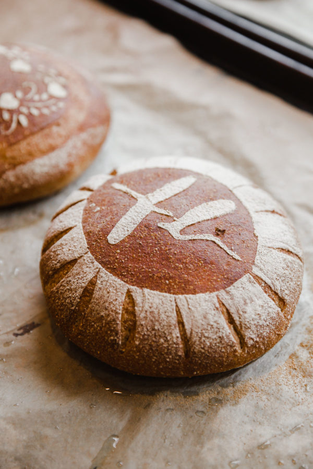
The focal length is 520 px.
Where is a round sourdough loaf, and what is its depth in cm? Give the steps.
Pixel: (171, 268)
Endpoints: (42, 261), (301, 276)
Span in the image = √((301 - 42)² + (276 - 261)²) = 259 px
Physical span ≈ 21.5 cm
Depth = focal length · physical span / span in the image = 520 · 21.5 / 259 = 43.2 cm
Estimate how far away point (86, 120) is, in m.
0.59
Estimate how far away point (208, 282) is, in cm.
41.9
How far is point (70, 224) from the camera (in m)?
0.47
